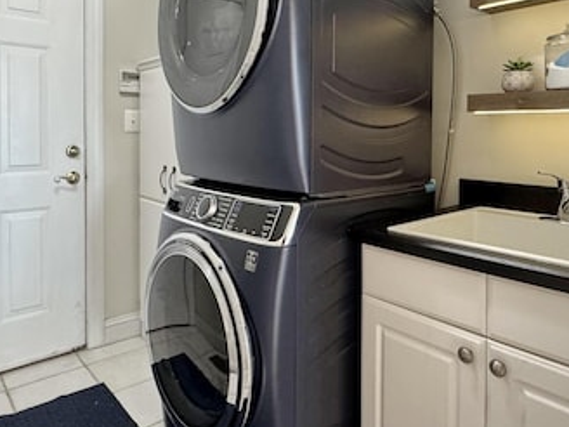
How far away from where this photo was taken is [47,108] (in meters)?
2.30

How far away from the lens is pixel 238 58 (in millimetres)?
1232

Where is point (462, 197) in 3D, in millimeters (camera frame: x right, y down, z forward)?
(678, -73, 1683)

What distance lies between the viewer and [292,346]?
1.24m

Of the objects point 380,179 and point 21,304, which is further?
point 21,304

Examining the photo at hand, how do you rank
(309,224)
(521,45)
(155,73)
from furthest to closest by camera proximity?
(155,73), (521,45), (309,224)

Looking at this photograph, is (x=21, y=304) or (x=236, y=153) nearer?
(x=236, y=153)

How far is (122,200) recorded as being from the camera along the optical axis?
103 inches

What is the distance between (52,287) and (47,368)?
387 millimetres

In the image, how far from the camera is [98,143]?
8.03 feet

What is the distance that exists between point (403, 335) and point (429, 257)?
247 millimetres

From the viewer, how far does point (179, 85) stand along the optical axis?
1502 mm

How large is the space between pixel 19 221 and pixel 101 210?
0.37m

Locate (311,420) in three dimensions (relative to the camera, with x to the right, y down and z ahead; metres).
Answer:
(0.08, 0.54, 1.32)

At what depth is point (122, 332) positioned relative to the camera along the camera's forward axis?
2.74m

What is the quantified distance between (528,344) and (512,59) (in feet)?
3.33

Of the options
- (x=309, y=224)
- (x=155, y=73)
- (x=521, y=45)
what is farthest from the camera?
(x=155, y=73)

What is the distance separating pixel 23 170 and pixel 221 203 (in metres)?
1.43

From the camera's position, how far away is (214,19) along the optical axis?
134 cm

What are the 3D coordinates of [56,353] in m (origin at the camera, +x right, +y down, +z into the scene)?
(-1.17, 0.69, 2.56)

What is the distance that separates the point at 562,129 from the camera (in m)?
1.42

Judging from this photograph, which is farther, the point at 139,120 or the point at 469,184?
the point at 139,120

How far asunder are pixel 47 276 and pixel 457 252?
2142mm
